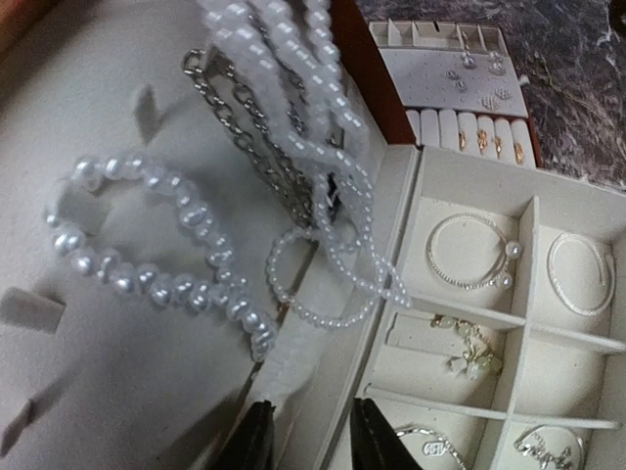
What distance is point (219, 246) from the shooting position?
3.68 inches

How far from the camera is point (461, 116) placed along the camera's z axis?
9.42 inches

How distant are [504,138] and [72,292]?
0.276 m

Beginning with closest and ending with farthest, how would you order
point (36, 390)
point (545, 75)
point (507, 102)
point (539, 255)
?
point (36, 390), point (539, 255), point (507, 102), point (545, 75)

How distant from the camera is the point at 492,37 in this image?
27.8 cm

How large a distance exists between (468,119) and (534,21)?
0.264m

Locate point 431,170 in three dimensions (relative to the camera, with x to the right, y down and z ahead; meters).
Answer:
(0.085, -0.044, 0.211)

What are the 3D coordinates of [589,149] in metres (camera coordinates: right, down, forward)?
(0.255, -0.078, 0.218)

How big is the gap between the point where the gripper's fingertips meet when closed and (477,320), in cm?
13.5

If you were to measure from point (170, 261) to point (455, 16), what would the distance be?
445 mm

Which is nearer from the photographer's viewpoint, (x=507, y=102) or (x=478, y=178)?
(x=478, y=178)

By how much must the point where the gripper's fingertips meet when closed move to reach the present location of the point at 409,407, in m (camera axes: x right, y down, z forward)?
(0.061, 0.050, 0.087)

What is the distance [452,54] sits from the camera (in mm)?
272

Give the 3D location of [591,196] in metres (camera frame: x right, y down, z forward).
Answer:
(0.190, -0.026, 0.165)

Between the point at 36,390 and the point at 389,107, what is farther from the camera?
the point at 389,107

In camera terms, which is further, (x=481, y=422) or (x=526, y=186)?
(x=526, y=186)

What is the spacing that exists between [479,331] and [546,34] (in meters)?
0.378

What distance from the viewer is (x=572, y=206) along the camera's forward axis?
17.8 cm

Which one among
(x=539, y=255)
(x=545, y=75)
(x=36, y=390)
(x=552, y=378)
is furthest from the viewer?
(x=545, y=75)

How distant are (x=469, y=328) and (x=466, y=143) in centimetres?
13.5

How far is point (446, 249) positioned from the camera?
21.5 centimetres

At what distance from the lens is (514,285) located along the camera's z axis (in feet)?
0.617

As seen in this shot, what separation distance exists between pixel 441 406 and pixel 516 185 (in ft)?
0.477

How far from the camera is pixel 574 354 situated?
0.161 metres

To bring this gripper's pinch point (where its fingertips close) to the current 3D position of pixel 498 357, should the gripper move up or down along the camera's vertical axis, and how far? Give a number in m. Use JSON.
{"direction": "down", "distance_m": 0.021}

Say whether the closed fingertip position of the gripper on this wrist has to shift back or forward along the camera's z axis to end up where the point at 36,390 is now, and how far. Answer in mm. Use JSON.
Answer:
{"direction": "back", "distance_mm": 39}

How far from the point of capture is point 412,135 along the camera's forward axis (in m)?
0.188
